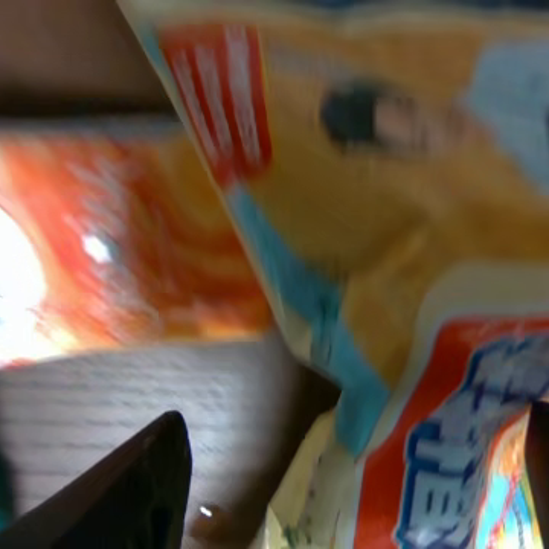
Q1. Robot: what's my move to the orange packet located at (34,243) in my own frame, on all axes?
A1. 7 cm to the left, then 3 cm up, then 3 cm forward

